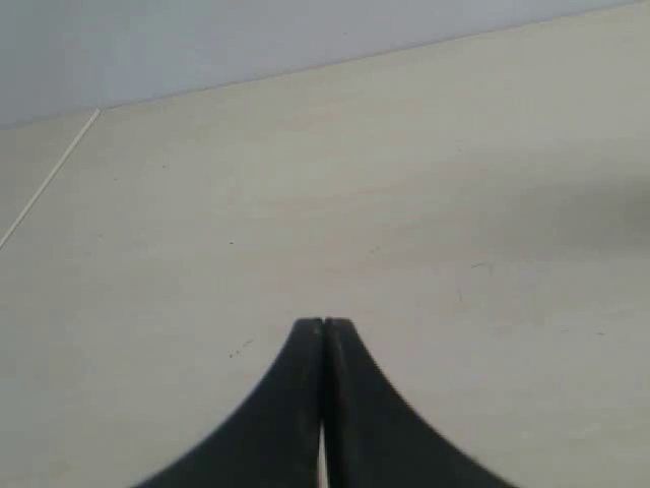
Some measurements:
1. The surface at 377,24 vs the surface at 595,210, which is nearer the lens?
surface at 595,210
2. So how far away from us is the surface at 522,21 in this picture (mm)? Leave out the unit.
606
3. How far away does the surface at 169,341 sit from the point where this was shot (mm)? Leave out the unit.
344
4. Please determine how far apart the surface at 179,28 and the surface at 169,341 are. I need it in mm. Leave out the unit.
417
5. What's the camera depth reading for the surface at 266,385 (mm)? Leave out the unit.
85
